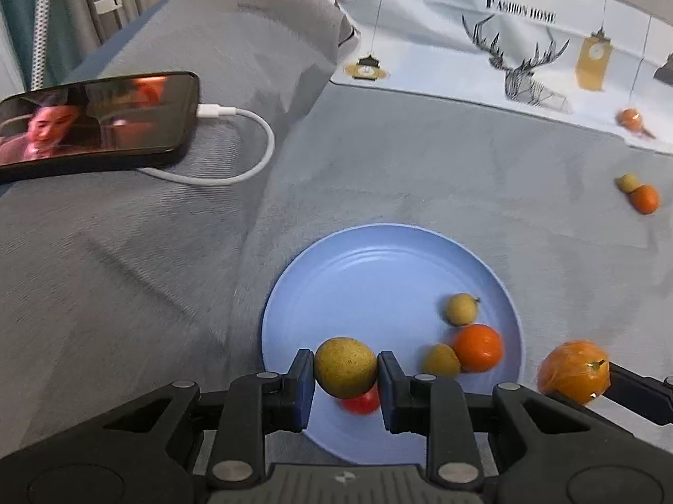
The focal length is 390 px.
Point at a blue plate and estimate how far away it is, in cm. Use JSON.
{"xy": [377, 285], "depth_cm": 30.9}
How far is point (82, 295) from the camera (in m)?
0.13
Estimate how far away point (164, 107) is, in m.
0.19
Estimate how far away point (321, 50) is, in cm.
35.0
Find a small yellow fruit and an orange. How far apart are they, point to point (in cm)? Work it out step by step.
Small yellow fruit: pixel (462, 306), depth ≈ 28.9 cm
Orange: pixel (477, 346), depth ≈ 26.5 cm
Difference in the image plane ≈ 2.7 cm
Depth difference = 28.9 − 26.5 = 2.4 cm
Straight-line distance = √(difference in the image plane² + depth difference²) = √(2.7² + 2.4²) = 3.6 cm
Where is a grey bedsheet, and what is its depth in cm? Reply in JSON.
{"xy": [95, 290], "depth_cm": 13.5}
